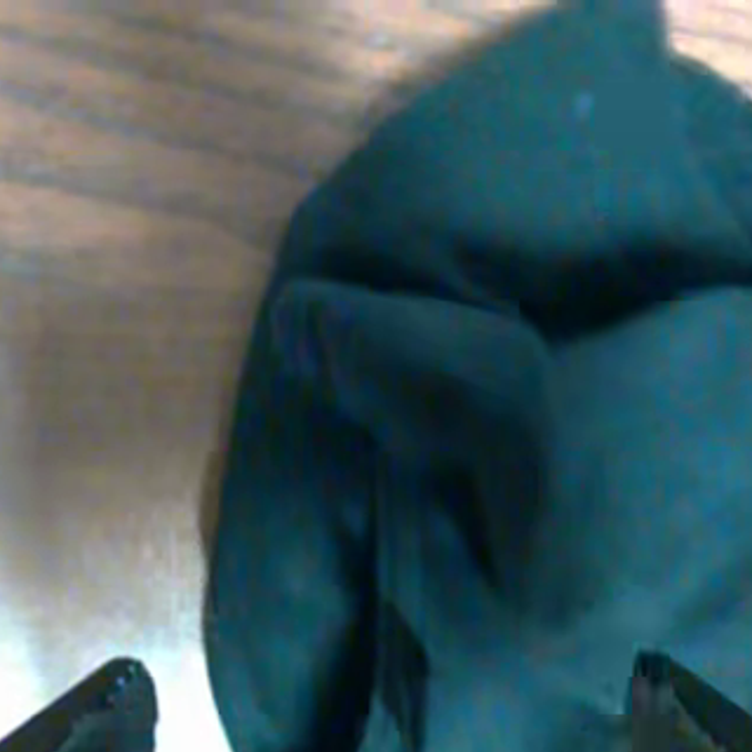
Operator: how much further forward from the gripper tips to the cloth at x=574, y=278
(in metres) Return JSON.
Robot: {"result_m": 0.10}
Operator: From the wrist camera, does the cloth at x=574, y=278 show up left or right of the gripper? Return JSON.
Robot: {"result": "right"}
